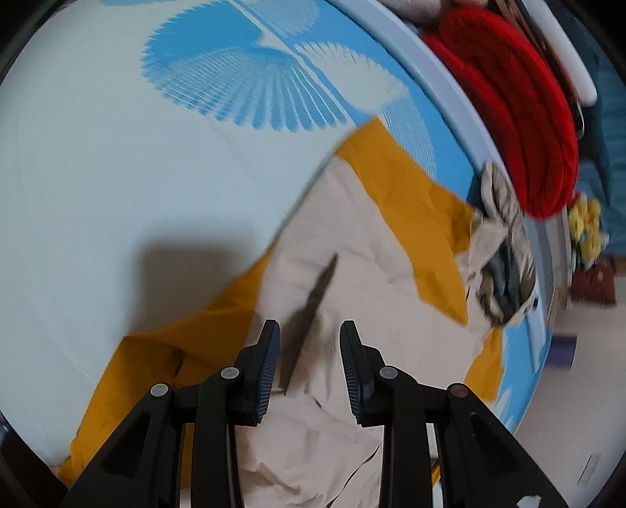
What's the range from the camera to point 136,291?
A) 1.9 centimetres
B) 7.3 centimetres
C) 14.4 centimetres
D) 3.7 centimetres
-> C
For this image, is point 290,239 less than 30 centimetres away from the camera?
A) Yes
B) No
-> A
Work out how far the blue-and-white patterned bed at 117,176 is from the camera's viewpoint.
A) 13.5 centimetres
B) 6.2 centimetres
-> A
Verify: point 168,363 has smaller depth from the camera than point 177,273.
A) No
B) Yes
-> B
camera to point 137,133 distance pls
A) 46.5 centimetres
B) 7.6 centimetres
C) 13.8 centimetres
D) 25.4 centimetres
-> C
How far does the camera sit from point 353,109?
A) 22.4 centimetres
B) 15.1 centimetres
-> A
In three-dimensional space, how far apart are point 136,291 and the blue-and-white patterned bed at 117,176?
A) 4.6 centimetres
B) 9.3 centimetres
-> B
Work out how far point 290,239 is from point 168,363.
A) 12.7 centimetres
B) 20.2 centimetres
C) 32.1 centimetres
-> A
